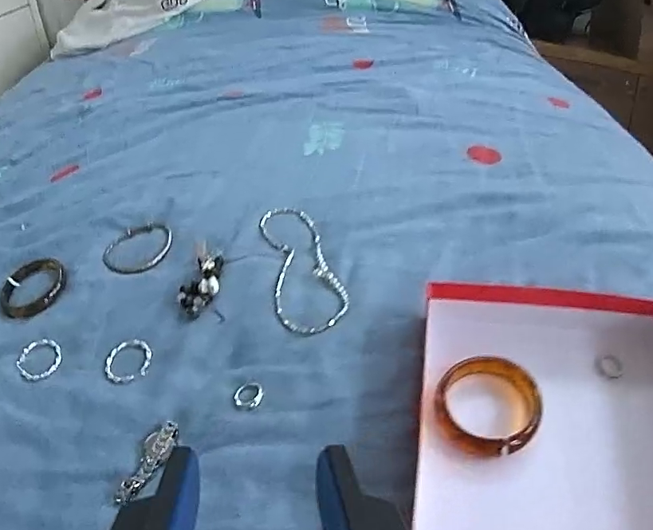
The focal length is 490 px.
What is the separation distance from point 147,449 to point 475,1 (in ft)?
4.762

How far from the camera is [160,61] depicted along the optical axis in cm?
99.9

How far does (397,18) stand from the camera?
1.168 meters

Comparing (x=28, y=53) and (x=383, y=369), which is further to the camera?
(x=28, y=53)

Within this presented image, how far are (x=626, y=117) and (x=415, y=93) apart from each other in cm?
125.9

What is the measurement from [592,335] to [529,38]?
1.445 meters

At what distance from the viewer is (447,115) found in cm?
67.4

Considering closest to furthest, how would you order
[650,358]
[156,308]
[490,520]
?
1. [490,520]
2. [650,358]
3. [156,308]

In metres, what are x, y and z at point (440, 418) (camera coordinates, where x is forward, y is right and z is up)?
(0.301, 0.076, -0.097)

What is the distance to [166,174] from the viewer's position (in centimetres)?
56.5

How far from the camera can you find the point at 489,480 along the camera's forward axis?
0.881 ft

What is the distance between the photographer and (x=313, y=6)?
4.151 feet

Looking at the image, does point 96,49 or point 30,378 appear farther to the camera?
point 96,49

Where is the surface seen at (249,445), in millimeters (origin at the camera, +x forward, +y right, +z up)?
(292, -47, -113)

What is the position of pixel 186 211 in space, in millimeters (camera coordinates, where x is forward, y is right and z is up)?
(495, -144, 58)

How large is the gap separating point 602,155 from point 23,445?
74.3cm

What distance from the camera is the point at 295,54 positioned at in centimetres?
93.7

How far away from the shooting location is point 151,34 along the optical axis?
1247 mm

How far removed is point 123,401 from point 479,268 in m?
0.311

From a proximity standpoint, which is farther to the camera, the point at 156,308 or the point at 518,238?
the point at 518,238

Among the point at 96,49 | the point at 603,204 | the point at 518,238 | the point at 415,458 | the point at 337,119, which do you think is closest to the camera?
the point at 415,458

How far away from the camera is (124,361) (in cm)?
35.1

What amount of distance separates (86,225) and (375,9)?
3.532 ft
